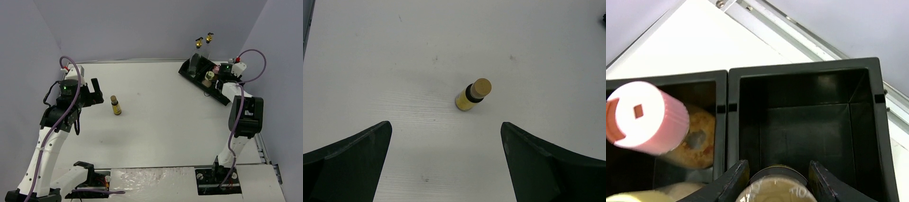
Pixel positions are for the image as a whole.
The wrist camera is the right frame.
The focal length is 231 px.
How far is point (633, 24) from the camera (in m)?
0.308
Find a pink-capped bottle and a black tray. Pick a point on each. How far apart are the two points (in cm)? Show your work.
Pink-capped bottle: at (644, 114), depth ≈ 15.4 cm
Black tray: at (803, 71), depth ≈ 18.2 cm
Gap across the image ≈ 11.6 cm
Depth gap = 18.2 - 15.4 = 2.8 cm
Distance = sqrt(gap across the image^2 + depth gap^2) = sqrt(11.6^2 + 2.8^2) = 11.9 cm
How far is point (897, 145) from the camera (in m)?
0.244
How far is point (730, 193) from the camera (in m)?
0.097
